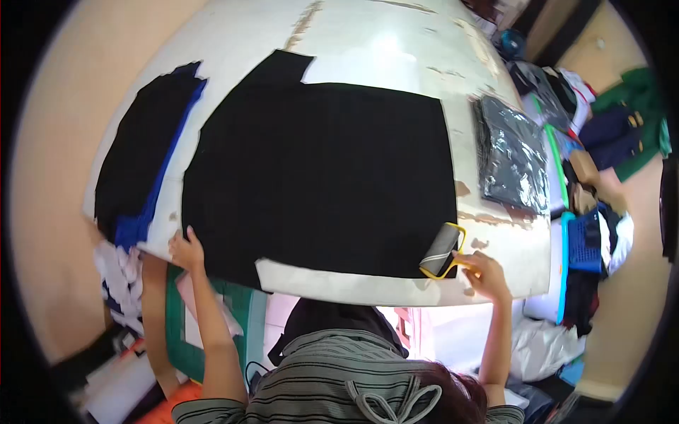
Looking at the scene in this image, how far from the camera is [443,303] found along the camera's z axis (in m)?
0.436

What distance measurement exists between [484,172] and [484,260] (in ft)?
0.899

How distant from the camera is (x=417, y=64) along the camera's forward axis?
2.055ft

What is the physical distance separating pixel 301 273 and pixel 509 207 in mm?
583

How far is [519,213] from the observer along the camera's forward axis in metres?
0.495

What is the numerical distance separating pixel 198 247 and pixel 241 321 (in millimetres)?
495

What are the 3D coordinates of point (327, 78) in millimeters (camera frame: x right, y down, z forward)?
(-51, -386, 567)

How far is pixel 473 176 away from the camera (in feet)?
1.666

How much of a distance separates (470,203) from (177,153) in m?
0.830

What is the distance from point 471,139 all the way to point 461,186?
0.531 feet

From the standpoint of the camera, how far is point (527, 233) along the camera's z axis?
0.473 m

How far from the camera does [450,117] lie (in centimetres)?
55.7

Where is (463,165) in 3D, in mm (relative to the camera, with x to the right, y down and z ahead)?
(316, -112, 515)

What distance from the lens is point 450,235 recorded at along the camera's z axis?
395mm

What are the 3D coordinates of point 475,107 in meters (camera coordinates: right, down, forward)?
(0.418, -0.323, 0.550)

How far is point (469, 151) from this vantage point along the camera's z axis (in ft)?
1.728

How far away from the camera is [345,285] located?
16.97 inches
